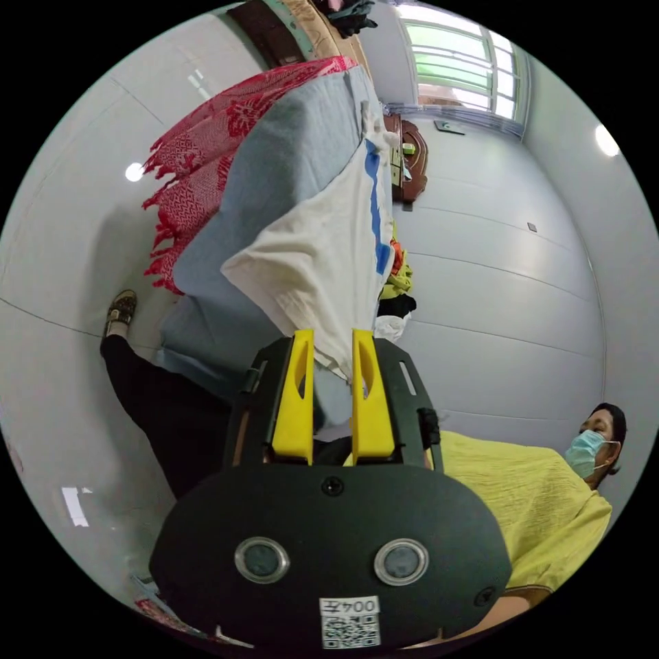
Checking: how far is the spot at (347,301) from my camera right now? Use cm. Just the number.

42.3

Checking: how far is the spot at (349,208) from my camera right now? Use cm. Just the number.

36.2

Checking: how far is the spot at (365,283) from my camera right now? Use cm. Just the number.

57.4

